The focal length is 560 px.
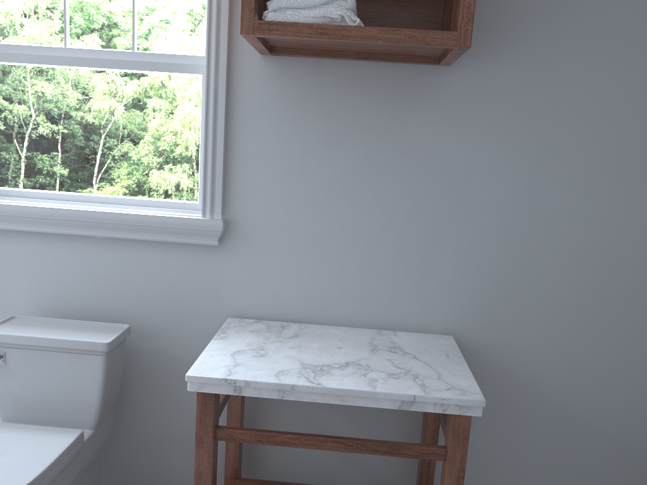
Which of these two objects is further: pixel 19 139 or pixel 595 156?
pixel 19 139

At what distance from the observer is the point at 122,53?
2.03 metres

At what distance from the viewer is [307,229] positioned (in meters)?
2.02

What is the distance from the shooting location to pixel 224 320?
82.6 inches

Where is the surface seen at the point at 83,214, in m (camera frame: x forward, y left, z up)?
(2.01, 0.86, 0.10)

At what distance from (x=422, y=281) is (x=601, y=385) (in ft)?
2.51

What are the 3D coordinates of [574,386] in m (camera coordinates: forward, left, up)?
(2.06, -0.92, -0.53)

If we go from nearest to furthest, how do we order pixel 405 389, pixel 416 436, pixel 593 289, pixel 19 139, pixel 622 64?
pixel 405 389 < pixel 622 64 < pixel 593 289 < pixel 416 436 < pixel 19 139

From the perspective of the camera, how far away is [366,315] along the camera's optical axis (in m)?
2.06

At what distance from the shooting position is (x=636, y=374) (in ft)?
6.71

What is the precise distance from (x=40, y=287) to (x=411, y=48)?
5.23 feet

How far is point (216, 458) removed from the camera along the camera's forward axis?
65.6 inches

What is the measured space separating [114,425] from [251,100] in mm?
1363

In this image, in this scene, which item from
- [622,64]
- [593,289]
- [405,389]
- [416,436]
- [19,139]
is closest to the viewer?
[405,389]

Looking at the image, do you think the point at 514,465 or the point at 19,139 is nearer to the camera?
the point at 514,465

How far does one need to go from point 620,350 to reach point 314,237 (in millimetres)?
1182

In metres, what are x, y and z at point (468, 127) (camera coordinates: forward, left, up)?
(1.93, -0.50, 0.40)

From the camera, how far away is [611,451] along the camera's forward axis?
210cm

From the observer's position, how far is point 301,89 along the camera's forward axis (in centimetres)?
195

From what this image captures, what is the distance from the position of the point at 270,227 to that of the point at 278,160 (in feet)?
0.79

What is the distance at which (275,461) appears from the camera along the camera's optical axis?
2184 millimetres

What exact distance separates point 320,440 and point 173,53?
1415mm

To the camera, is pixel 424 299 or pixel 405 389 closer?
pixel 405 389
